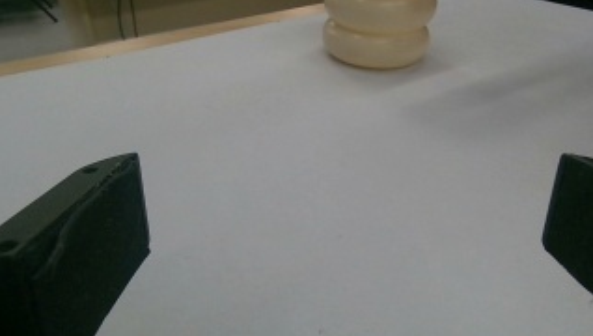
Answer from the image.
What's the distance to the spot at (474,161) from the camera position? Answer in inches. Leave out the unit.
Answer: 10.0
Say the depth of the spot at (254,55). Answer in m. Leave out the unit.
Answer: 0.398
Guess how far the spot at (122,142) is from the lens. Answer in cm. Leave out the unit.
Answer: 26.6
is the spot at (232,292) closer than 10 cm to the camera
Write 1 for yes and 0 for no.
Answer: 0
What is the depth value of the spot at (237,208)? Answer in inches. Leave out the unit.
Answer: 8.5
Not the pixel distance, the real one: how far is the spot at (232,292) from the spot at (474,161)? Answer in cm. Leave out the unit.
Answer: 17.2
